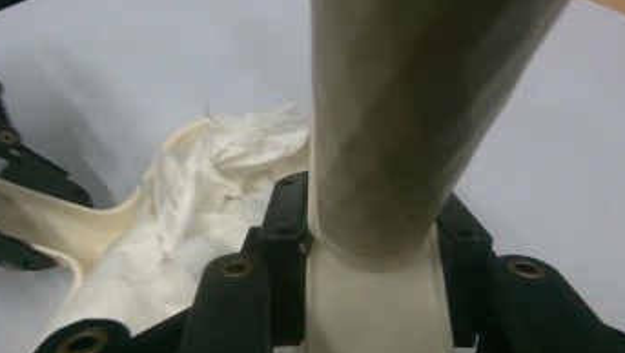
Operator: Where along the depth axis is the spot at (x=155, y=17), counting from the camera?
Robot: around 30.5 cm
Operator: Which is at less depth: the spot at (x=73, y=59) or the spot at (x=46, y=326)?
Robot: the spot at (x=46, y=326)
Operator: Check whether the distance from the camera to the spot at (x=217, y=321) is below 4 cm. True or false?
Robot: false
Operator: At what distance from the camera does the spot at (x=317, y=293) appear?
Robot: around 7.8 cm
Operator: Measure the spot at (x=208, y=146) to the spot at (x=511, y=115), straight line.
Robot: around 18.2 cm
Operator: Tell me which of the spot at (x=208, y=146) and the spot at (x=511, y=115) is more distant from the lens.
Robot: the spot at (x=511, y=115)
